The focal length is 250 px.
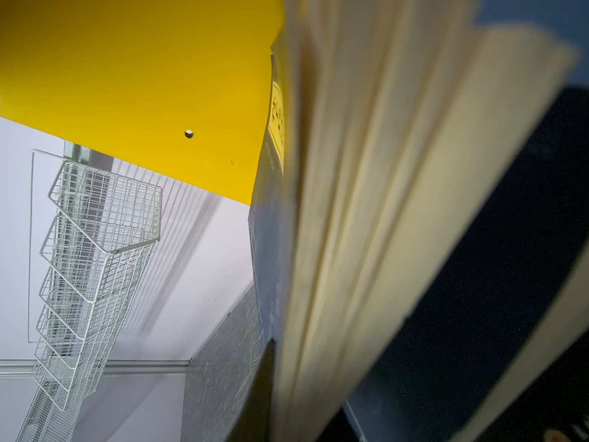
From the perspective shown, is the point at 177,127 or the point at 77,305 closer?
the point at 177,127

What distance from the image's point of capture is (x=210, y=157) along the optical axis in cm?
19.9

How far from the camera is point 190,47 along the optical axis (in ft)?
0.523

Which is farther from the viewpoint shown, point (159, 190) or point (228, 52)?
point (159, 190)

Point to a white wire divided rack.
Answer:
(93,260)

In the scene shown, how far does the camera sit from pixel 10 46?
0.444 feet

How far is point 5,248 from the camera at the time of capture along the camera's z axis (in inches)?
16.74

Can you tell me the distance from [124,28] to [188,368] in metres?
0.982

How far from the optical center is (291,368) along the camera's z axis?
0.071 meters

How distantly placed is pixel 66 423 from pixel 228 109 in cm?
83.1

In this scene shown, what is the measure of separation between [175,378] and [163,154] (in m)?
0.971

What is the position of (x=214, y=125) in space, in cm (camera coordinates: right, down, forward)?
(-6.2, -6.9, 18.8)

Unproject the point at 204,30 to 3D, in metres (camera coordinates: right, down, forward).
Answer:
(-0.059, -0.117, 0.157)

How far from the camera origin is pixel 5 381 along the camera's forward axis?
67.2 centimetres

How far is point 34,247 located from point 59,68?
446 mm

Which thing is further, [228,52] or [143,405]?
[143,405]

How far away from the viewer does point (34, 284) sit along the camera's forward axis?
490mm

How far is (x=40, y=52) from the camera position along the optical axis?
0.140 metres
